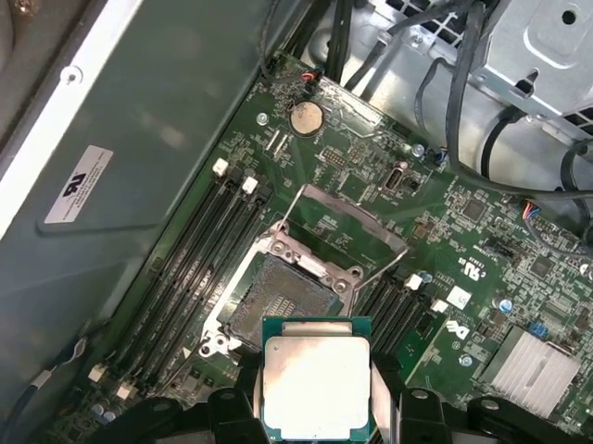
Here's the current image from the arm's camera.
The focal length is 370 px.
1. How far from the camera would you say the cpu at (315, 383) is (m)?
0.149 m
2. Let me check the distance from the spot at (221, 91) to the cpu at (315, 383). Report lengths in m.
0.153 m
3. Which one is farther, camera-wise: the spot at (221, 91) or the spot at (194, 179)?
The spot at (194, 179)
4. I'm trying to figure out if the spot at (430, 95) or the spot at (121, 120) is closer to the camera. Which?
The spot at (121, 120)
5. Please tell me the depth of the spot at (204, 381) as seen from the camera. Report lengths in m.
0.240 m
